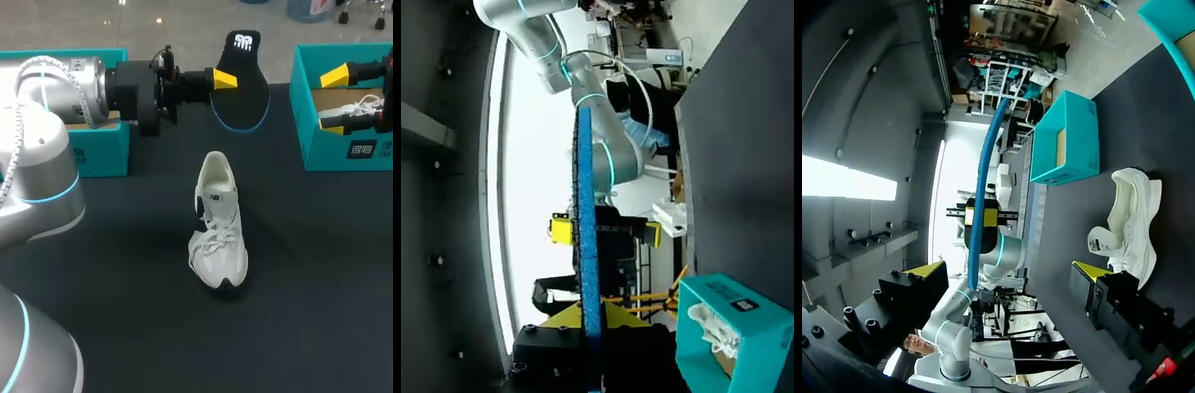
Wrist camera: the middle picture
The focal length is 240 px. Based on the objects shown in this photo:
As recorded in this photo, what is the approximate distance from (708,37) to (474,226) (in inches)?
138.73

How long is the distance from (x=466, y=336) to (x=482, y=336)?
10.81 inches

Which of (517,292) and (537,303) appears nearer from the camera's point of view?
(537,303)

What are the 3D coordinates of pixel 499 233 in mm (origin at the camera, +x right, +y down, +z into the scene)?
(-1409, 521, 3193)

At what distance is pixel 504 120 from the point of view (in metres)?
3.276

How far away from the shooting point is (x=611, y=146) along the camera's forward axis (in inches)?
20.07

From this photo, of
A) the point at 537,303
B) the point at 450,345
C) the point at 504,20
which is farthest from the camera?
the point at 450,345

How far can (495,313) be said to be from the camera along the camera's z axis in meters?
2.672

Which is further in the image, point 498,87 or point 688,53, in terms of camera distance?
point 498,87

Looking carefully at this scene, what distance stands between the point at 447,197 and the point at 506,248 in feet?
3.696

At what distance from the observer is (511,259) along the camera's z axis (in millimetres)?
3178

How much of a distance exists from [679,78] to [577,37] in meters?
1.915

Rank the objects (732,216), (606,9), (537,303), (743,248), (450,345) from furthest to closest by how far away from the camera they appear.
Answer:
(606,9), (450,345), (537,303), (732,216), (743,248)

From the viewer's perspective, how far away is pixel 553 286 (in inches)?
89.22

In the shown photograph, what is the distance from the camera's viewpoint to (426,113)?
2.442 metres

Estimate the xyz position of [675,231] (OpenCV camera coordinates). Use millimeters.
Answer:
(803, 353, 2348)

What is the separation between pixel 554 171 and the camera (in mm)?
3203

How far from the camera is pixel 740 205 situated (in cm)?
53.1

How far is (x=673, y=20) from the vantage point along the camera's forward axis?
2.487 metres

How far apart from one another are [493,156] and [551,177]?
2.800 ft

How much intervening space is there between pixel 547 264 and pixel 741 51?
3197 millimetres

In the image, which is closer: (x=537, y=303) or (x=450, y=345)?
(x=537, y=303)

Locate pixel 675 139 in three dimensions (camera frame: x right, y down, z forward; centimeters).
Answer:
(65.9, -49.5, 191.6)
